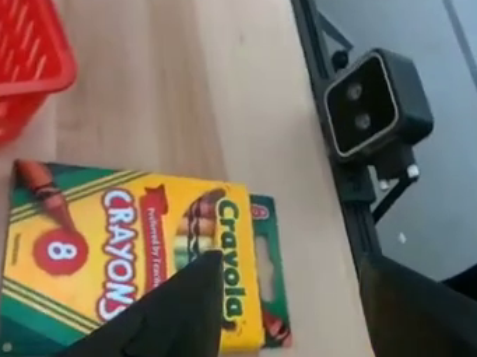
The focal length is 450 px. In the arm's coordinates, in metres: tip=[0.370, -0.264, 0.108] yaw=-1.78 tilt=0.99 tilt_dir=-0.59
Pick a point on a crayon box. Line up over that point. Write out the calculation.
Crayon box: at (109, 227)
Spot straight below the gripper: (170, 337)
Error right in the picture ≈ -0.029 m
Error up in the picture ≈ 0.037 m
Picture right, in the arm's axes = (cos(yaw), sin(yaw)) = (cos(-1.78), sin(-1.78)) = (-0.208, -0.978)
Picture up, in the arm's axes = (-sin(yaw), cos(yaw)) = (0.978, -0.208)
Move = error right × picture right + error up × picture up = -0.029 × (-0.208, -0.978) + 0.037 × (0.978, -0.208) = (0.042, 0.021) m
New position = tip + move = (0.370, -0.264) + (0.042, 0.021) = (0.412, -0.243) m
Distance to move = √(0.042² + 0.021²) = 0.047 m
Lined up before moving (within 0.02 m)? 0.047 ≥ 0.02, so no
